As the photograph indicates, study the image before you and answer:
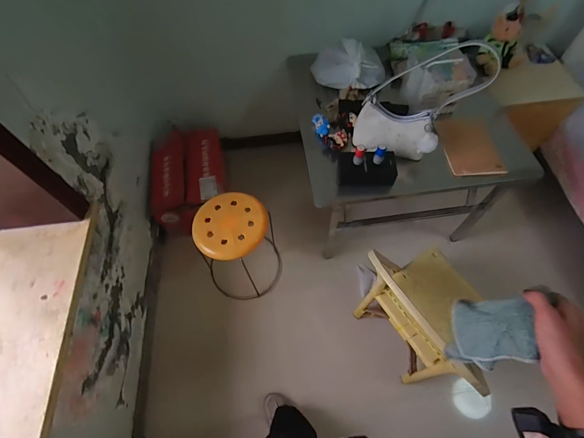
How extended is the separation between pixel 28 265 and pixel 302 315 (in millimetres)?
1014

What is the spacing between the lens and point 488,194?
1206 millimetres

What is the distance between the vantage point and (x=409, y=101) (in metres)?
1.18

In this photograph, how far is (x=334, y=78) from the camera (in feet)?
4.06

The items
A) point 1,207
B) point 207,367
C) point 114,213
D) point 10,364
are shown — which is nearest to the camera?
point 10,364

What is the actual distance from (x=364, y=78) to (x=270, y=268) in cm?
88.1

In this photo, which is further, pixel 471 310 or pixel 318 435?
pixel 318 435

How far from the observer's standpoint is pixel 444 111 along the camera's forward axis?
121.0 cm

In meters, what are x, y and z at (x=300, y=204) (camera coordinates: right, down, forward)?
(0.047, -0.085, 1.796)

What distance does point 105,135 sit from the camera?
3.877ft

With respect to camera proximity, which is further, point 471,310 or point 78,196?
point 78,196

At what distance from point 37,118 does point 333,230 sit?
3.208 ft

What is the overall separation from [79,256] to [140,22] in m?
1.12

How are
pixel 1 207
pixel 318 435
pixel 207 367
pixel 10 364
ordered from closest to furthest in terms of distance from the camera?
pixel 10 364 < pixel 1 207 < pixel 318 435 < pixel 207 367

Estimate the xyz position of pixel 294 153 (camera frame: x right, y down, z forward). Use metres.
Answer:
(0.014, -0.356, 1.724)

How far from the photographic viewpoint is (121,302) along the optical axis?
3.726ft

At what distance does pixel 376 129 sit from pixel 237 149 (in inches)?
37.33

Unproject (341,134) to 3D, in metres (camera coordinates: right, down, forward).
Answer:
(0.176, -0.300, 1.111)

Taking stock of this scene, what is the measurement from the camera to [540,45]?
4.697 feet

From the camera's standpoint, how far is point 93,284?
99.1 centimetres

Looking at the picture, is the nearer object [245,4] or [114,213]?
[114,213]

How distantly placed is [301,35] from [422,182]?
2.984 feet

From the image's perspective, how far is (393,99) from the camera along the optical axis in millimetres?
1284
